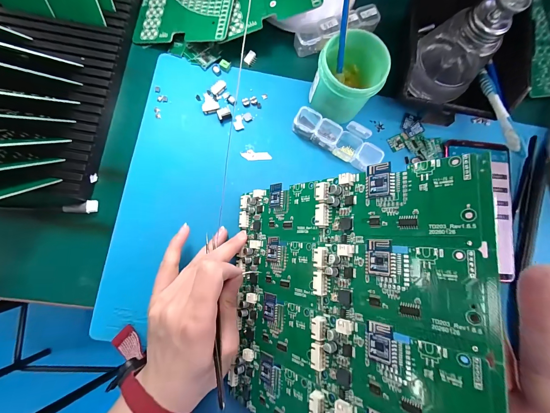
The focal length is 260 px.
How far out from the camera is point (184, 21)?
0.28 metres

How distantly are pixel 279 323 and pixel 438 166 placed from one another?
0.16m

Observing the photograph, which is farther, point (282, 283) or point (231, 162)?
point (231, 162)

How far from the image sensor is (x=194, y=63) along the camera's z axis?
0.29 meters

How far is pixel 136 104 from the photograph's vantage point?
10.90 inches

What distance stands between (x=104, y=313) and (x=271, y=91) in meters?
0.28

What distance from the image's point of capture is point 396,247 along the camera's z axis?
0.15 metres

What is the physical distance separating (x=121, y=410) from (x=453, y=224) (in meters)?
0.28

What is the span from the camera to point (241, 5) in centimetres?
27.3

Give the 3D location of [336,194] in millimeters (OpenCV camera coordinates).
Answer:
(44, -9, 182)

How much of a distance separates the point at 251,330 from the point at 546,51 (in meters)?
0.48

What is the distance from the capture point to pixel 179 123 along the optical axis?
277 mm

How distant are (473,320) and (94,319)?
0.29m

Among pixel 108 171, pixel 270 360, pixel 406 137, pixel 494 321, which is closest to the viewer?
pixel 494 321

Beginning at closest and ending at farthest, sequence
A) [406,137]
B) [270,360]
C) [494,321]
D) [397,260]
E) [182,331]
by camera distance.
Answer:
[494,321], [397,260], [182,331], [270,360], [406,137]

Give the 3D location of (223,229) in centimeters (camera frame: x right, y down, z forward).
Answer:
(-5.1, 2.3, 25.7)

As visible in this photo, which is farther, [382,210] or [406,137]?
[406,137]

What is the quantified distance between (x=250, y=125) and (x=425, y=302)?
0.748 ft

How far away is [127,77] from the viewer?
0.929 ft

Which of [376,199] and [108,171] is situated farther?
[108,171]

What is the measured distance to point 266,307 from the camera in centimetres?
22.0

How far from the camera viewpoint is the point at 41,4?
25.8cm

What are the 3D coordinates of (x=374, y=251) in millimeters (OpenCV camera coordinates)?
(61, 27, 157)
